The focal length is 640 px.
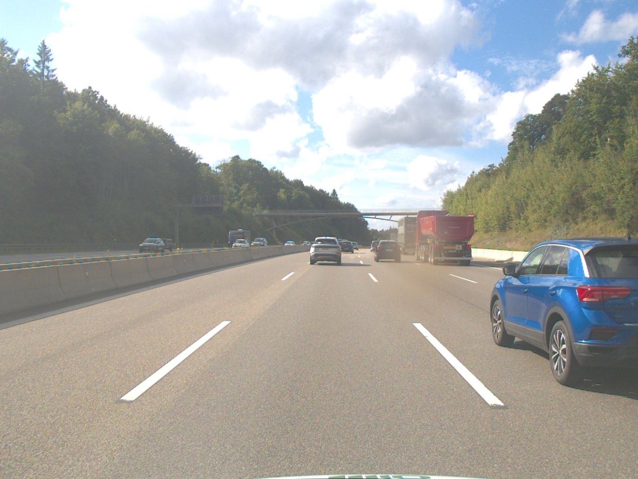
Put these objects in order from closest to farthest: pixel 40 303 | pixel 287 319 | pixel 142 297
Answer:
1. pixel 287 319
2. pixel 40 303
3. pixel 142 297

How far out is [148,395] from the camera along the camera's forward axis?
6.38 m

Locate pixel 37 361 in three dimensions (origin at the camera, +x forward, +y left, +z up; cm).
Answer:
(805, 345, -143)

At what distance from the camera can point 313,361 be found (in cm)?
818

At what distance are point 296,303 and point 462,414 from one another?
971cm

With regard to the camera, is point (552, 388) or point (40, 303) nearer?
point (552, 388)

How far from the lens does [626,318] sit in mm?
5430

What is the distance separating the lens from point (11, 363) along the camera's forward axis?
310 inches

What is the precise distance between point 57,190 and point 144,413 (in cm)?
7880

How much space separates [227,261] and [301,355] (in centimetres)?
2841

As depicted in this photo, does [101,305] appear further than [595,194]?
No

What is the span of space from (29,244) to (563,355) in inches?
2595

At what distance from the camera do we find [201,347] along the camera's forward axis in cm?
919

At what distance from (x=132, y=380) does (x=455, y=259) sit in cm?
3848

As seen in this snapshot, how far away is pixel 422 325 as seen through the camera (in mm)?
11526

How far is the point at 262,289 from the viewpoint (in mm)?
19457

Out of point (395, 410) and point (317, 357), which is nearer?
point (395, 410)

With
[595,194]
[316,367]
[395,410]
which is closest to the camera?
[395,410]

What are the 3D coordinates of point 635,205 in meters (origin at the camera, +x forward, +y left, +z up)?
(39.46, -19.80, 2.01)

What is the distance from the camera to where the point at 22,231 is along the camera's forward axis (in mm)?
66040

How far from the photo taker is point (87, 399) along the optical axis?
20.4 feet

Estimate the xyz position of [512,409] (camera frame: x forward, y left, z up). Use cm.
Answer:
(595, -180, -151)

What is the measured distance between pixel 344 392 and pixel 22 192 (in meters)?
71.3
